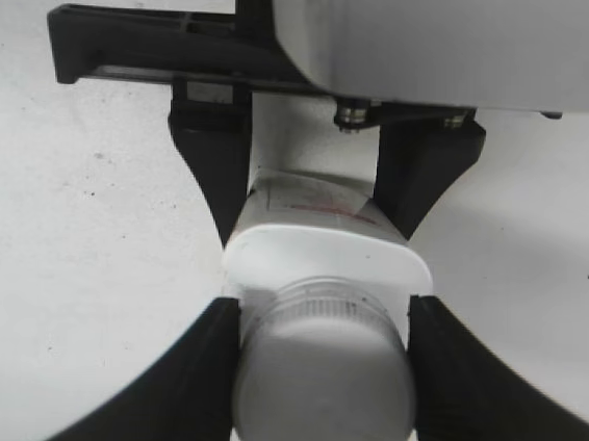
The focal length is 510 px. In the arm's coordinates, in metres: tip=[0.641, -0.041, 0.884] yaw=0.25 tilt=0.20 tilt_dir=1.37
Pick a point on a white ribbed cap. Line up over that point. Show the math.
White ribbed cap: at (323, 399)
Spot straight below the gripper: (326, 337)
Gap right in the image ≈ -0.002 m
Gap up in the image ≈ -0.006 m
Image right, in the arm's axes = (cos(yaw), sin(yaw)) = (cos(0.25), sin(0.25)) = (0.969, 0.247)
Image up, in the arm's axes = (-sin(yaw), cos(yaw)) = (-0.247, 0.969)
Move = gap right × image right + gap up × image up = -0.002 × (0.969, 0.247) + (-0.006) × (-0.247, 0.969) = (0.000, -0.006) m
New position = tip + move = (0.641, -0.041) + (0.000, -0.006) = (0.641, -0.047) m
Length of the move = √(0.000² + (-0.006)²) = 0.006 m
Lined up before the move (within 0.02 m)? 0.006 < 0.02, so yes
